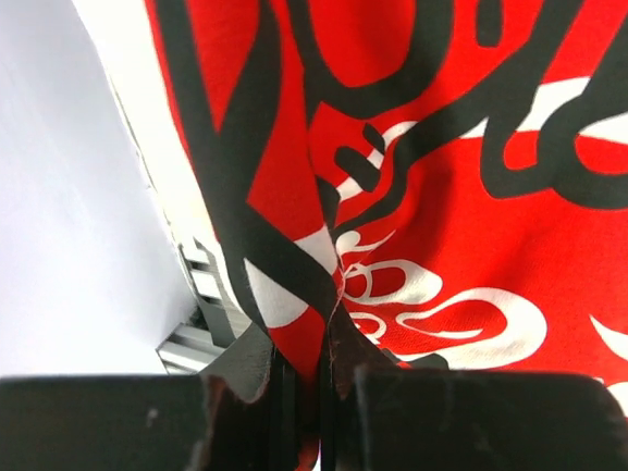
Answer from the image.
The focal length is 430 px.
Taking depth into account, what's the distance between pixel x=126, y=209 and pixel x=351, y=271 in cm? Number only. Answer: 16.5
Looking at this photo, what's the depth of pixel x=556, y=91 in cm? Number only. Answer: 11.9
Let me check the distance from pixel x=185, y=270 to pixel x=556, y=91. (in cm) Number only. Answer: 24.6
Depth-wise, pixel x=524, y=260 or pixel x=126, y=209: which comes first? Answer: pixel x=524, y=260
